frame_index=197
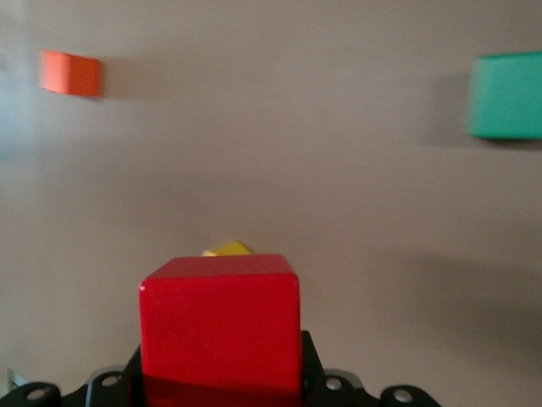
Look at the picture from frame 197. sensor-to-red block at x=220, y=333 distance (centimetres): 11.2
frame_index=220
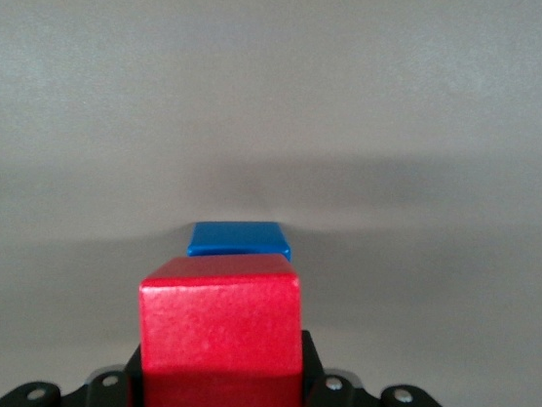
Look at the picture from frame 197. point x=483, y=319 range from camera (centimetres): 29.2
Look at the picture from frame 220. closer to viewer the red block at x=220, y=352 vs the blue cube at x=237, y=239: red block
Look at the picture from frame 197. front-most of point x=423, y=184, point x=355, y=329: point x=423, y=184
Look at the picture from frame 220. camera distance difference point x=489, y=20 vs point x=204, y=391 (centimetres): 9.6
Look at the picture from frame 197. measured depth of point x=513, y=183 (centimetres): 27.1
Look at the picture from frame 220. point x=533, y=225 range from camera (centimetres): 23.9
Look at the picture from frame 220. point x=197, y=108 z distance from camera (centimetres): 20.3
